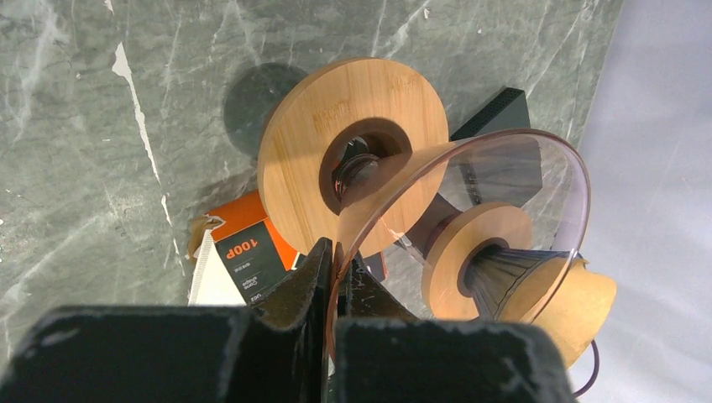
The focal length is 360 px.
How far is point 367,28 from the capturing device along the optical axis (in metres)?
0.321

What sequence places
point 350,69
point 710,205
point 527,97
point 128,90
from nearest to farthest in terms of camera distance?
point 350,69 < point 128,90 < point 527,97 < point 710,205

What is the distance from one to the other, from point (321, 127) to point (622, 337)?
0.749 m

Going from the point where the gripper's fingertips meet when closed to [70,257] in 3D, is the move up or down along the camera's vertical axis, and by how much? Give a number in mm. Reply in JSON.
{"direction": "down", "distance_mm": 24}

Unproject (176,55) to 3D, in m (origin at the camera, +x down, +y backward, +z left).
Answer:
(-0.106, -0.258, 0.128)

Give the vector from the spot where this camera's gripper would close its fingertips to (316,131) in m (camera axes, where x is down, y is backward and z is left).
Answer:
(-0.053, -0.030, 0.013)

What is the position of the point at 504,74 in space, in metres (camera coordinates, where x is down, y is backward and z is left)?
(-0.155, -0.430, -0.178)

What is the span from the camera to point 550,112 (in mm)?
508

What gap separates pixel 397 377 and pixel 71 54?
293 millimetres

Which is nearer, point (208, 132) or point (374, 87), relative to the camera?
point (374, 87)

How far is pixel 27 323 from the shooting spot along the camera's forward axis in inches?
11.10

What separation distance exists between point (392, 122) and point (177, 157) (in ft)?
0.602

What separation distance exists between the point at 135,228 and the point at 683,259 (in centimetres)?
72.6

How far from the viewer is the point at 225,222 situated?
0.944 feet

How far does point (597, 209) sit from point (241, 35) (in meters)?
0.644

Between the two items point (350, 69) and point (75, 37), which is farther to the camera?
point (75, 37)

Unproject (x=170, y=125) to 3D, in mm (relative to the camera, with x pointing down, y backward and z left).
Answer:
(-60, -275, 141)

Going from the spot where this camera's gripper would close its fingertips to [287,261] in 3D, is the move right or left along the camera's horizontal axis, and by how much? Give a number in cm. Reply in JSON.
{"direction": "left", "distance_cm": 5.2}

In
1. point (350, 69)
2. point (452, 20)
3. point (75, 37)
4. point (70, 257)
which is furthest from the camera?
point (452, 20)

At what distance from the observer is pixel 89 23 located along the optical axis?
22.7cm

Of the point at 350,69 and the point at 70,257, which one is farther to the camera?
the point at 70,257

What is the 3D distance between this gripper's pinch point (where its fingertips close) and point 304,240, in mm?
58

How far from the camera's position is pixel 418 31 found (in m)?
0.348

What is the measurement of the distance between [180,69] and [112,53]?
0.042 m

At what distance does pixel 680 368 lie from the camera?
23.17 inches

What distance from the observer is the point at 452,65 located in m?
0.387

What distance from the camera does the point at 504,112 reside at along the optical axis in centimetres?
42.3
